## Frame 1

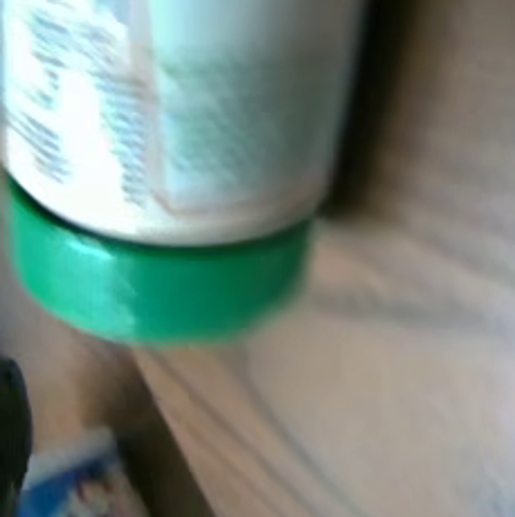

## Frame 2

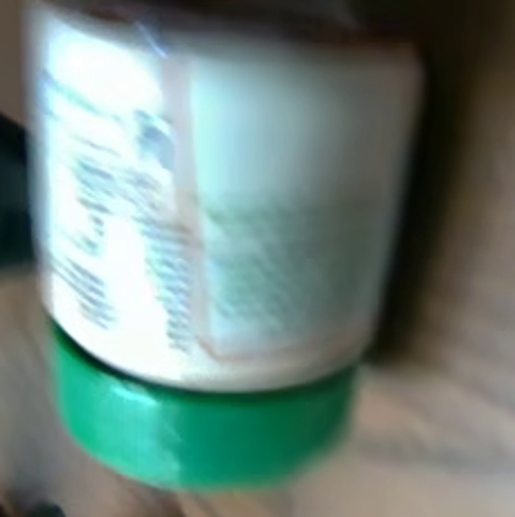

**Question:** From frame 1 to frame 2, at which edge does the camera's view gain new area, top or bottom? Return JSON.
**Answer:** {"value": "top"}

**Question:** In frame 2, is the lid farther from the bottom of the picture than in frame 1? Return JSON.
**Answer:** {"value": "no"}

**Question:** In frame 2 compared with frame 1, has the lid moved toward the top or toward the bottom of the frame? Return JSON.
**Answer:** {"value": "toward the bottom"}

